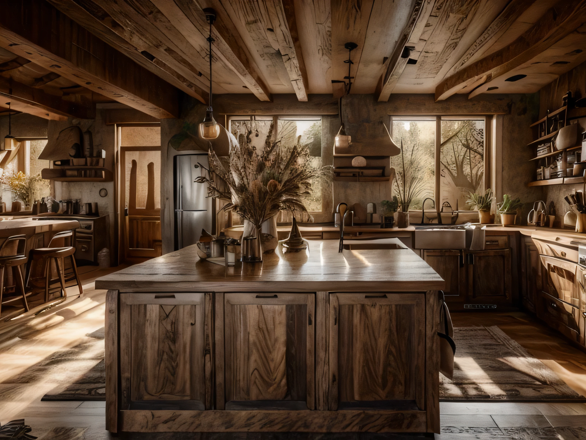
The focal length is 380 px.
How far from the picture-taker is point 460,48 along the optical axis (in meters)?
4.08

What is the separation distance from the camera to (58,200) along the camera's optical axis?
7.55 m

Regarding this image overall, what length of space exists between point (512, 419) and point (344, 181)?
12.9 ft

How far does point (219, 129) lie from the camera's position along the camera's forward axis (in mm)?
3784

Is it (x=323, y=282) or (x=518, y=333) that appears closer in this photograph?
(x=323, y=282)

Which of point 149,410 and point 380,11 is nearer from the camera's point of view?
point 149,410

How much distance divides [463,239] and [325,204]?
2054 mm

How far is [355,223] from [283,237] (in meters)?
1.30

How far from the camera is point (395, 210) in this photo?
18.1 ft

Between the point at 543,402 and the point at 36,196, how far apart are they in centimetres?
916

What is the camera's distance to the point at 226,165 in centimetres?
251

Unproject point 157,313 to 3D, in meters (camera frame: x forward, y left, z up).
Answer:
(1.98, 0.70, -0.48)

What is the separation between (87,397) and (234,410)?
47.1 inches

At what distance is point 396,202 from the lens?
551 centimetres

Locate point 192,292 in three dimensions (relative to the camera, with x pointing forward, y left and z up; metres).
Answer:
(1.98, 0.52, -0.37)

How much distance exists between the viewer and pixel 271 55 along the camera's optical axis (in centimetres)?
425

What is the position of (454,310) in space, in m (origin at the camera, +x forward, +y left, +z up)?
(4.71, -1.98, -1.11)

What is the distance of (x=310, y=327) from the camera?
6.46 feet

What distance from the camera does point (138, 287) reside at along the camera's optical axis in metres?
1.95

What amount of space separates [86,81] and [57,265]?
2329mm

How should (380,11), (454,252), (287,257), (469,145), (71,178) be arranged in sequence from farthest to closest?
(71,178) > (469,145) > (454,252) > (380,11) > (287,257)

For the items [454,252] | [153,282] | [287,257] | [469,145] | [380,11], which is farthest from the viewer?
[469,145]

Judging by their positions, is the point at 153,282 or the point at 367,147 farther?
the point at 367,147
